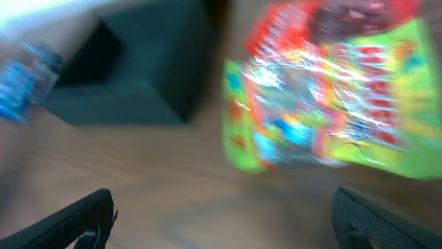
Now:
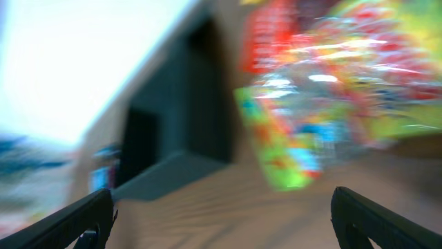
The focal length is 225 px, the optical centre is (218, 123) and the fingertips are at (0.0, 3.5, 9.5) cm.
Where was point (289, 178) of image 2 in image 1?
[246, 159]
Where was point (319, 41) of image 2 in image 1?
[324, 56]
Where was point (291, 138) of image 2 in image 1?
[260, 125]
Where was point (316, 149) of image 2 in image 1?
[280, 144]
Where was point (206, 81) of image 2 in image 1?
[203, 38]
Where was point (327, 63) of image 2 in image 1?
[322, 77]
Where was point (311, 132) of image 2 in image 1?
[281, 128]
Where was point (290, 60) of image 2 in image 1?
[291, 60]
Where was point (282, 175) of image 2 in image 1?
[241, 154]
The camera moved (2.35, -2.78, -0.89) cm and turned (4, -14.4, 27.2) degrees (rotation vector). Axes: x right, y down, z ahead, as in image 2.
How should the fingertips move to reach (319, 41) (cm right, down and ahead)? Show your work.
In image 1: (324, 56)
Lens distortion: small
Corrected for the turn = (324, 56) rotated by (-4, 14.4, -27.2) degrees = (350, 5)
Parallax in y = 5 − 41 = -36 px
Pixels from centre = 5 − 123 = -118 px
Depth = (focal length × move down − pixels from centre × move ahead) / parallax = (225 × (-2.78) − (-118) × (-0.89)) / (-36) = (-625.5 − 105.02) / (-36) = -730.52 / (-36) = 20.3 cm
Right of the camera = (x − centre x) × depth / focal length = (319 − 218) × 20.3 / 225 = 9.1 cm
Down from the camera = (y − centre y) × depth / focal length = (41 − 123) × 20.3 / 225 = -7.4 cm
Offset = (right, down, depth) − fingertips = (9.1, -7.4, 20.3) − (0.0, 3.5, 9.5) = (9.1, -10.9, 10.8) cm
Is that point where the fingertips would close? no
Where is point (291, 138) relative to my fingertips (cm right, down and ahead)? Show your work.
In image 1: (260, 125)
Lens distortion: small
Corrected for the turn = (260, 125) rotated by (-4, 14.4, -27.2) degrees = (320, 106)
Parallax in y = 106 − 138 = -32 px
Pixels from centre = 106 − 123 = -17 px
Depth = (focal length × move down − pixels from centre × move ahead) / parallax = (225 × (-2.78) − (-17) × (-0.89)) / (-32) = (-625.5 − 15.13) / (-32) = -640.63 / (-32) = 20.0 cm
Right of the camera = (x − centre x) × depth / focal length = (291 − 218) × 20.0 / 225 = 6.5 cm
Down from the camera = (y − centre y) × depth / focal length = (138 − 123) × 20.0 / 225 = 1.3 cm
Offset = (right, down, depth) − fingertips = (6.5, 1.3, 20.0) − (0.0, 3.5, 9.5) = (6.5, -2.2, 10.5) cm
Is that point where the fingertips would close? no
